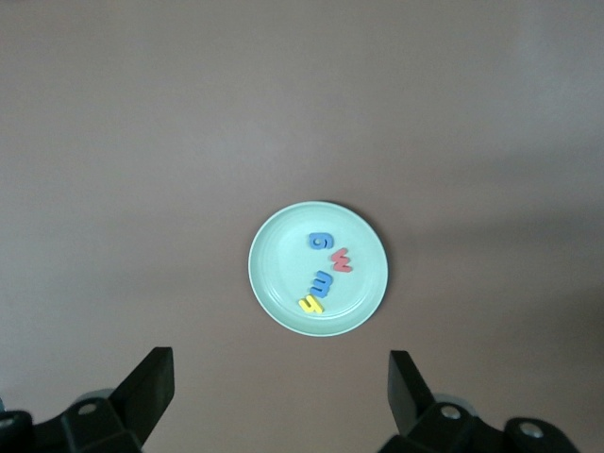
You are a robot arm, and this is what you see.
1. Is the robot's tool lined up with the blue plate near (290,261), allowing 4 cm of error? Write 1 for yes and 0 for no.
1
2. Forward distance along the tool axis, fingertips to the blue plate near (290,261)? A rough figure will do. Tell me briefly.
Roughly 38 cm ahead of the tips.
